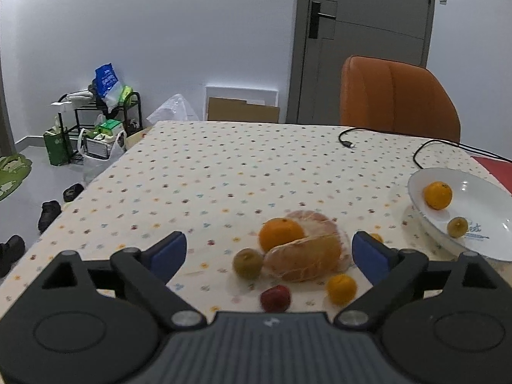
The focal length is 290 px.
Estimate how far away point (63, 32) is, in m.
1.52
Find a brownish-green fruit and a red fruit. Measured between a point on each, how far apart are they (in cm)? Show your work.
Brownish-green fruit: at (249, 260), depth: about 23.4 cm
Red fruit: at (274, 299), depth: about 20.1 cm
Difference in the image plane: about 3.1 cm
Depth difference = 23.4 - 20.1 = 3.3 cm
Distance = sqrt(difference in the image plane^2 + depth difference^2) = sqrt(3.1^2 + 3.3^2) = 4.5 cm
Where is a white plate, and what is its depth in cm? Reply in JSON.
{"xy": [502, 227], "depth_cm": 29.9}
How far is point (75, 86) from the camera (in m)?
1.72
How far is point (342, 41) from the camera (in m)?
1.59
